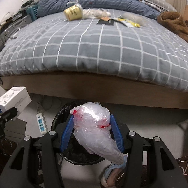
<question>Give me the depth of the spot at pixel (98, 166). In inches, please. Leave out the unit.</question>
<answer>17.4</answer>
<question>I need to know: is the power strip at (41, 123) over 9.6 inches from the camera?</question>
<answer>Yes.</answer>
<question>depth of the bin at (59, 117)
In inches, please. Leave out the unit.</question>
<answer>14.6</answer>
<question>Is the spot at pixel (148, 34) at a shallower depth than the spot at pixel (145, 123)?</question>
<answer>Yes.</answer>
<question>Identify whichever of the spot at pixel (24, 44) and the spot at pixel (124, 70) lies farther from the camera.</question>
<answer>spot at pixel (24, 44)</answer>
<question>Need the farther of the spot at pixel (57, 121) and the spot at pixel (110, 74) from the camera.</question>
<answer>spot at pixel (57, 121)</answer>
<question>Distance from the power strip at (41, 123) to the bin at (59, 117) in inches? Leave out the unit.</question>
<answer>13.3</answer>
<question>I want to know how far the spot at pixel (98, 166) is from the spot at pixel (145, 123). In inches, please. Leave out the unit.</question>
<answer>18.0</answer>
